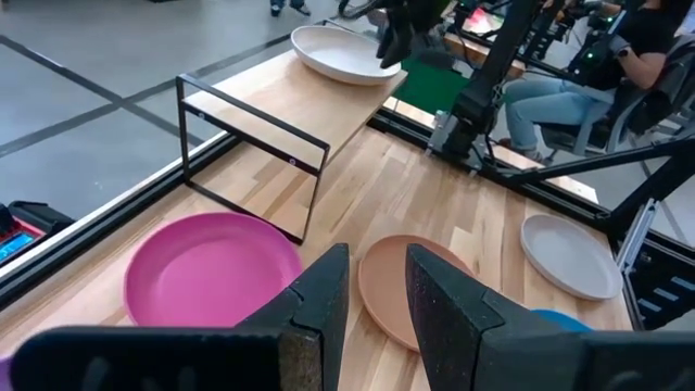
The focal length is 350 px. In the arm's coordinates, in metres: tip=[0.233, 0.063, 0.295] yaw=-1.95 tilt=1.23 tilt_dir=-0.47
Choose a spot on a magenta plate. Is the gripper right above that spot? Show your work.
Magenta plate: pixel (212, 276)
Where the gripper would land: below the image
Gap right in the image ≈ -0.107 m
Gap up in the image ≈ 0.195 m
Image right, in the arm's axes = (cos(yaw), sin(yaw)) = (cos(-1.95), sin(-1.95)) = (-0.370, -0.929)
Image up, in the arm's axes = (-sin(yaw), cos(yaw)) = (0.929, -0.370)
Move = gap right × image right + gap up × image up = -0.107 × (-0.370, -0.929) + 0.195 × (0.929, -0.370) = (0.221, 0.027) m
New position = tip + move = (0.233, 0.063) + (0.221, 0.027) = (0.454, 0.090) m
Distance to move = √(0.221² + 0.027²) = 0.223 m
Lined up (within 0.02 m)? 0.223 ≥ 0.02, so no
